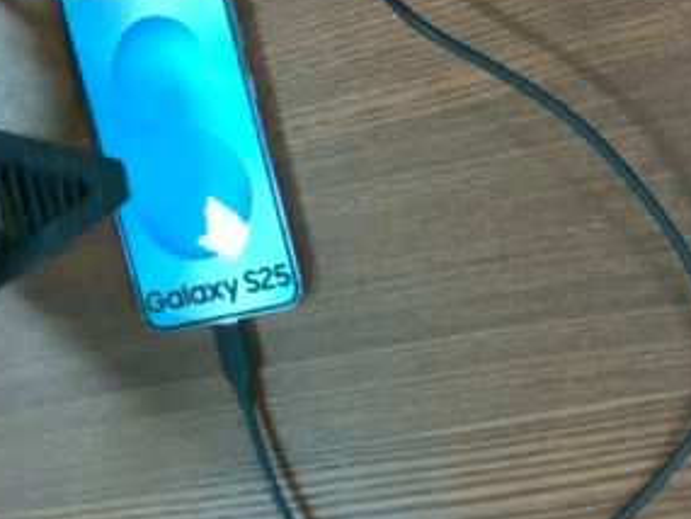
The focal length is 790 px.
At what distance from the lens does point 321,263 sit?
0.30 metres

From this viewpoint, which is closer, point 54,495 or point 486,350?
point 486,350

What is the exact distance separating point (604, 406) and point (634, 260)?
55 mm

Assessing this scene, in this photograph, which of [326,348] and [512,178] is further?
[326,348]

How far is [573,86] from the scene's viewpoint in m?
0.27

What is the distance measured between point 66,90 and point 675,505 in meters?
0.28

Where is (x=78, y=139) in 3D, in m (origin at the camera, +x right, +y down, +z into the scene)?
(-0.109, -0.049, 0.322)

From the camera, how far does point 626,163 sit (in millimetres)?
273

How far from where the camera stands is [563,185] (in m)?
0.28

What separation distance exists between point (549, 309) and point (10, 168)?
0.19 m

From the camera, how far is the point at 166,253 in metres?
0.31

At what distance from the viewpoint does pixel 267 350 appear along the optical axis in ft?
1.04

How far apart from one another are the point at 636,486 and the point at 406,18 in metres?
0.19

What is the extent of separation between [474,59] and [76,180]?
0.14 metres

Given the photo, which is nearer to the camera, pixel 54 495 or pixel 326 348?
pixel 326 348

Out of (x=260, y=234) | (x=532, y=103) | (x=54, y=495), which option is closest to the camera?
(x=532, y=103)

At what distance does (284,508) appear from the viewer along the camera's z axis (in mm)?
324

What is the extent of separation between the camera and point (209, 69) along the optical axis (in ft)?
0.96

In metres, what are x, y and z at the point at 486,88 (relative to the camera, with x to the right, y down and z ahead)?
(0.050, -0.061, 0.280)

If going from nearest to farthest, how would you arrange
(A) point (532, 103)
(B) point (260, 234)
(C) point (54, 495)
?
(A) point (532, 103) < (B) point (260, 234) < (C) point (54, 495)

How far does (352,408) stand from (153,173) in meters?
0.12

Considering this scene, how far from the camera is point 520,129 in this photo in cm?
28.0

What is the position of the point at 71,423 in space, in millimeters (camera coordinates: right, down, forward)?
(-119, 71, 344)
